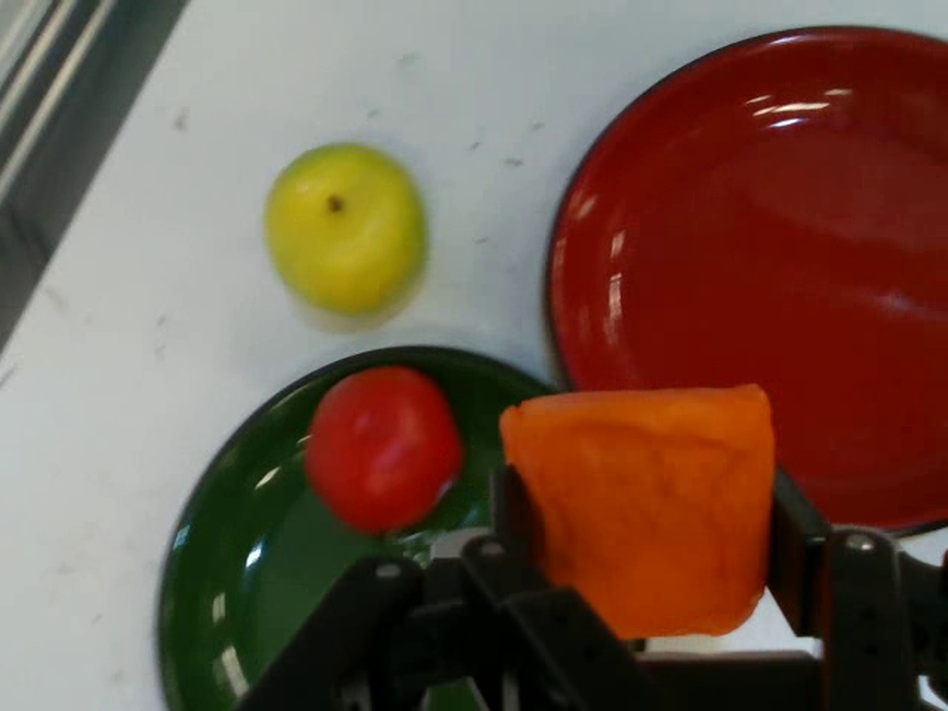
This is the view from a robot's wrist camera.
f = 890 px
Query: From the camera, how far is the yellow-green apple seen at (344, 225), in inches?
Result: ~16.5 inches
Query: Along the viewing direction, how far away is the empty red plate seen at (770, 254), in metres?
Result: ~0.433 metres
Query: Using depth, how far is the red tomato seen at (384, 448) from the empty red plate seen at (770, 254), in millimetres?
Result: ~208 millimetres
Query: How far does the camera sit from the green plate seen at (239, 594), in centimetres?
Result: ~42.9 centimetres
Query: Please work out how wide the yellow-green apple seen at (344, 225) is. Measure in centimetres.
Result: ~7.8 centimetres
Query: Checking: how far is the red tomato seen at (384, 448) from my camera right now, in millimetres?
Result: ~383 millimetres
